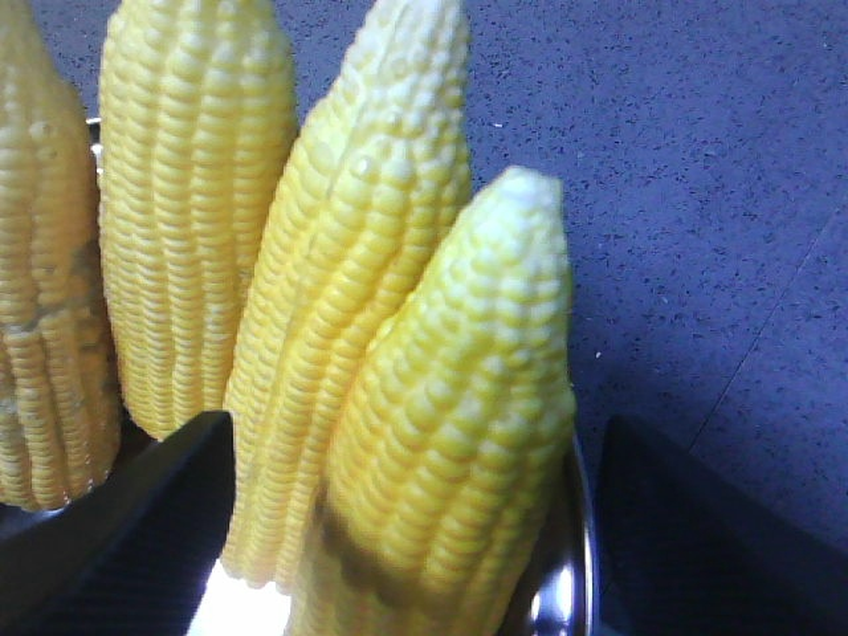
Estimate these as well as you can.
the cob near 199,72 above/below tool axis (wrist cam)	2.6 in up.
left or right the cob near 199,72	Left.
